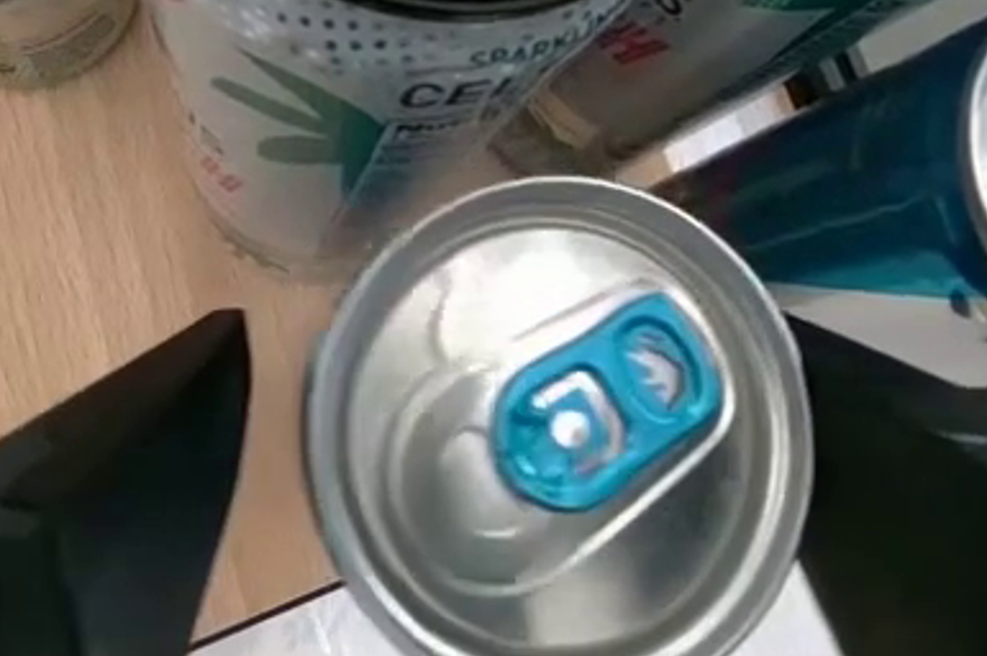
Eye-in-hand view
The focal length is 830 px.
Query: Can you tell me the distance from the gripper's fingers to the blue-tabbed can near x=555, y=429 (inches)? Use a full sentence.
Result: The distance separating the blue-tabbed can near x=555, y=429 from the fingertips is 1.1 inches.
